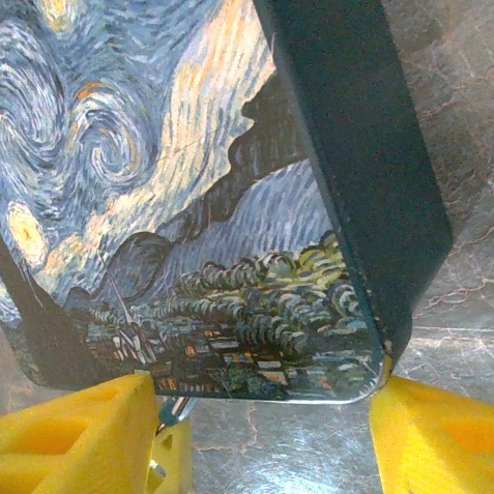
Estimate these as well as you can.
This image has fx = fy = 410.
**Question:** Where in the image can you see the starry-night box?
**Answer:** column 166, row 204

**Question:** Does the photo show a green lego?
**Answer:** no

